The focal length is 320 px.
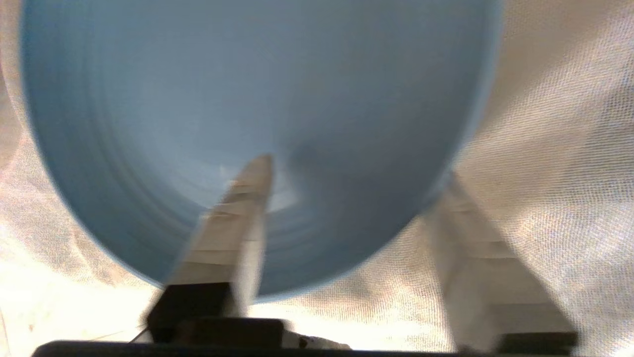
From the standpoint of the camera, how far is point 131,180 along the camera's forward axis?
140 millimetres

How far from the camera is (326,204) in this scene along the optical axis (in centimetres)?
12.2

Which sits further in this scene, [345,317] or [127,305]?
[127,305]

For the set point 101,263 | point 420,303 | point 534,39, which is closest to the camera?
point 534,39

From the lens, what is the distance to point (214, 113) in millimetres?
134

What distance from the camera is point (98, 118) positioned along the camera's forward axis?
139mm

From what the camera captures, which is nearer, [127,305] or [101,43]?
[101,43]

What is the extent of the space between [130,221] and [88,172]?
0.028 m

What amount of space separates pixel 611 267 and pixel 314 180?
105 mm

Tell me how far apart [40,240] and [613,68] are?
289 millimetres

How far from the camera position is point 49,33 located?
12.9 cm

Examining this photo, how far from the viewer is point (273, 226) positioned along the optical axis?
0.128 meters

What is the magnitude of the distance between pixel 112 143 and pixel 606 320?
0.203 m

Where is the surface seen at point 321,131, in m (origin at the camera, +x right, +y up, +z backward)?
(0.001, 0.018, -0.121)

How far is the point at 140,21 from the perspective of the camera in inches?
5.26

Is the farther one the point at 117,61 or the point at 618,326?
the point at 117,61

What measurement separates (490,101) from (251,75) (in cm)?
8.7

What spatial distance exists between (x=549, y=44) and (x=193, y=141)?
0.441 feet

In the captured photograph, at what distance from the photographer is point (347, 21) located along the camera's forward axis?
11.3 centimetres

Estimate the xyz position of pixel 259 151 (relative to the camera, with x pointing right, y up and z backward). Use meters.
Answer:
(-0.024, 0.012, -0.131)

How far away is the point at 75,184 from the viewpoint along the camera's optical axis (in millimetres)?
131

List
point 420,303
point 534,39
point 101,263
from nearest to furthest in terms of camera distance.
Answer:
point 534,39 < point 420,303 < point 101,263

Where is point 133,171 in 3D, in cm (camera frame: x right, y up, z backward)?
(-8.3, 0.4, -14.1)
